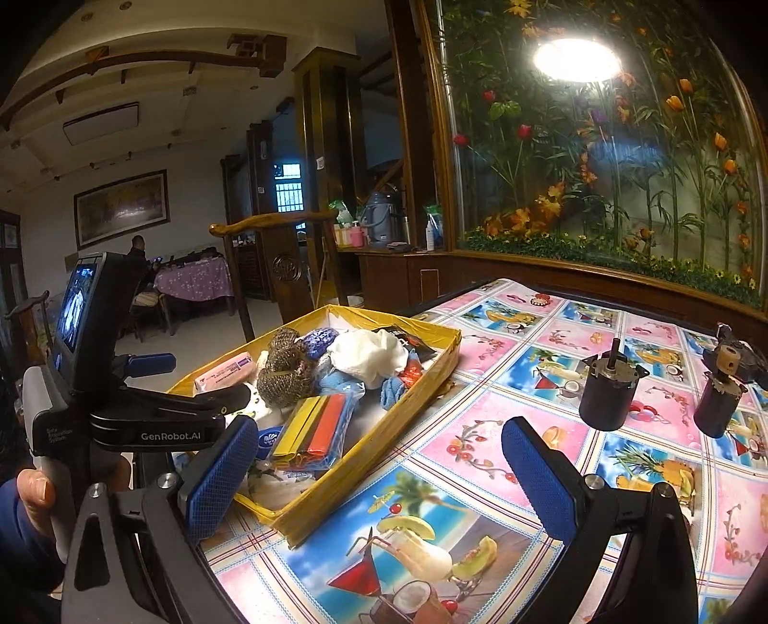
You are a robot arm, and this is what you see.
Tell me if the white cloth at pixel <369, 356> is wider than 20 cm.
no

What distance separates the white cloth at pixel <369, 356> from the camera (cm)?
Approximately 28.0 cm.

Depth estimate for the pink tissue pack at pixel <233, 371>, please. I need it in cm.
It's 30.0 cm away.

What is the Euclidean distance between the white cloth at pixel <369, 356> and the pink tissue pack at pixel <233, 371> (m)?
roughly 0.157 m

